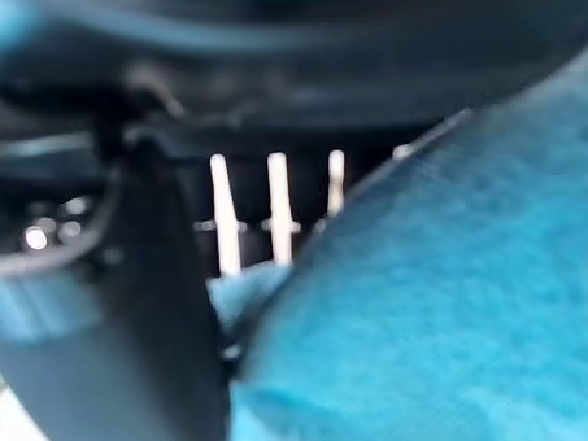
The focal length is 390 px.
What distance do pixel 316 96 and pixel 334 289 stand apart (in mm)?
38

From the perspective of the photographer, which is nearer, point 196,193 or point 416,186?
point 416,186

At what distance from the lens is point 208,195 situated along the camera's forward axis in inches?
5.19

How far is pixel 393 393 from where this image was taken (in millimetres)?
72

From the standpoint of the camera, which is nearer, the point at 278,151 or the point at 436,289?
the point at 436,289

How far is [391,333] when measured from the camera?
7.3 centimetres

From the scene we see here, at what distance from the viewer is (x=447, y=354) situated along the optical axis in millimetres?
68

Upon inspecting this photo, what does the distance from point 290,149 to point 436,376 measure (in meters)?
0.057

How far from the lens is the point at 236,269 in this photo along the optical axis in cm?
14.2

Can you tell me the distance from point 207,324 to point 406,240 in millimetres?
42

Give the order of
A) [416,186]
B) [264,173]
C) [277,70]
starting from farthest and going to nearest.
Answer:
[264,173] → [416,186] → [277,70]

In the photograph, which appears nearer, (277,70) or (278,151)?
(277,70)

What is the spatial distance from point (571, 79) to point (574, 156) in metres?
0.014

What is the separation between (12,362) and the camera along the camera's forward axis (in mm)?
60

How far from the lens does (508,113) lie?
71 millimetres

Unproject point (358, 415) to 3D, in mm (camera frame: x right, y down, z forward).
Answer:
(12, 37, 74)

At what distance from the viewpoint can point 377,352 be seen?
73 mm

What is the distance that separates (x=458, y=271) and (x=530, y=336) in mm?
15

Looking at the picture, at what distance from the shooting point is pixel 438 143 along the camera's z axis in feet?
0.252

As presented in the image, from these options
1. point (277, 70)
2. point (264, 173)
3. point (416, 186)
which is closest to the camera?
point (277, 70)

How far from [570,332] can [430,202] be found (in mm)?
31

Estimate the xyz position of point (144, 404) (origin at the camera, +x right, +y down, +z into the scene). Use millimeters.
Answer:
(-26, 32, 68)

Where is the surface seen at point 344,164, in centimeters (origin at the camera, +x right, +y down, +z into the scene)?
(1.4, -1.5, 10.5)
